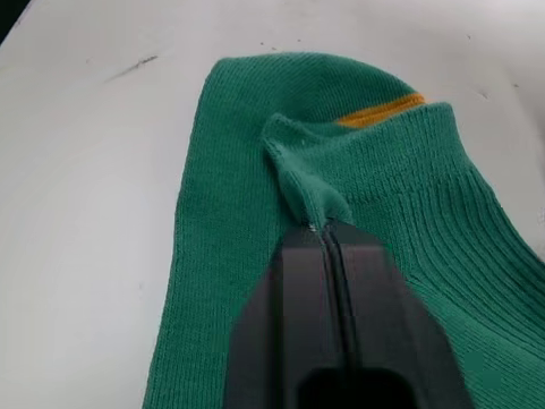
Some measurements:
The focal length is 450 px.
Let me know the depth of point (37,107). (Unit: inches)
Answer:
Approx. 4.9 inches.
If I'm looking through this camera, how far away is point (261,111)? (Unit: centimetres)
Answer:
Approx. 12.1 centimetres.
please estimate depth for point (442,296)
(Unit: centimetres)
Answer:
Approx. 10.9 centimetres.
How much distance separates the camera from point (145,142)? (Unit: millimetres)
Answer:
Approx. 122 millimetres.
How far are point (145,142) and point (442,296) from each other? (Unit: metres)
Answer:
Approx. 0.087 metres.
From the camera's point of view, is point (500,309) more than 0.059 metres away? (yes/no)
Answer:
Yes.
